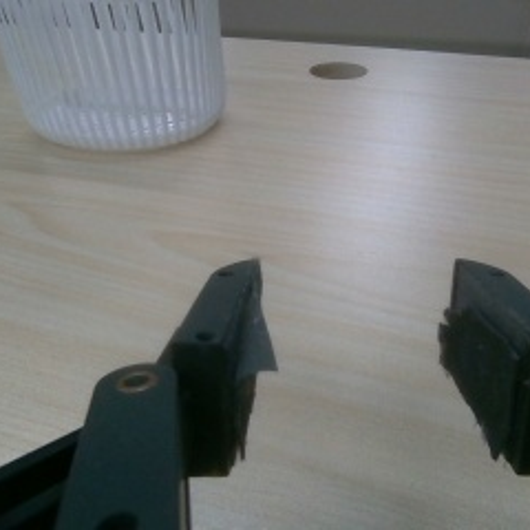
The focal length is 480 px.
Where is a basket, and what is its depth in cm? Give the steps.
Position in the image: (111, 71)
Edge pixels: (12, 75), (224, 75)
Size in pixels = 224 - 12 = 212 px
Actual size: about 12.4 cm
Distance = focal length * actual size / size in pixels = 480 * 12.4 / 212 = 28.1 cm
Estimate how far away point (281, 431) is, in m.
0.145
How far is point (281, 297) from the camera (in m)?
0.190
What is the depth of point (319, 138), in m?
0.299
